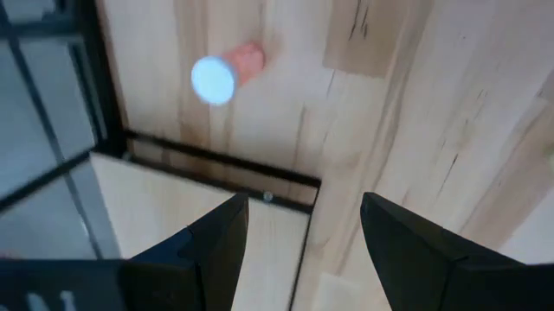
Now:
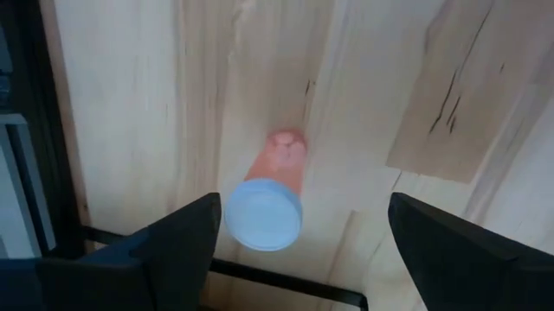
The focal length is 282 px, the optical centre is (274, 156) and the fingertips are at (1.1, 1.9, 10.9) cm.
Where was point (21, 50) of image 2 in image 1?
out of view
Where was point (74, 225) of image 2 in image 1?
[118, 126]
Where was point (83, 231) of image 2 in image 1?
[125, 133]
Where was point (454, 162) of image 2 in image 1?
[372, 62]
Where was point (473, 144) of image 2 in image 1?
[383, 46]
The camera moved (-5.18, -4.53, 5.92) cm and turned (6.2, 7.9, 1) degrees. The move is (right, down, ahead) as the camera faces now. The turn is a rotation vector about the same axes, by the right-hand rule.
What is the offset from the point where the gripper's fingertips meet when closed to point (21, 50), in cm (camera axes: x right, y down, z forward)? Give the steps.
Match in image 1: out of view, so can't triangulate
Depth by eye ≈ 13.2 cm
Right of the camera ≈ -12.0 cm
Down from the camera ≈ -5.0 cm
Offset = (right, down, depth) - fingertips = (-12.0, -5.0, 13.2) - (1.1, 1.9, 10.9) = (-13.1, -6.9, 2.3) cm
Between the fingers? no
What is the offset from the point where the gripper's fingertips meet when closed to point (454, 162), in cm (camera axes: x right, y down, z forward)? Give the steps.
Match in image 1: (372, 62)
Lens distortion: small
Corrected for the turn = (372, 62) rotated by (-6.2, -7.9, -1) degrees = (327, 96)
Shift in x = 327 - 454 = -127 px
Pixels from centre = 327 - 274 = 53 px
Depth = (focal length × move right - pixels from centre × move ahead) / shift = (282 × (-5.18) - 53 × 5.92) / (-127) = (-1460.76 - 313.76) / (-127) = -1774.52 / (-127) = 14.0 cm
Right of the camera = (x - centre x) × depth / focal length = (454 - 274) × 14.0 / 282 = 8.9 cm
Down from the camera = (y - centre y) × depth / focal length = (162 - 156) × 14.0 / 282 = 0.3 cm
Offset = (right, down, depth) - fingertips = (8.9, 0.3, 14.0) - (1.1, 1.9, 10.9) = (7.8, -1.6, 3.1) cm
Between the fingers? no
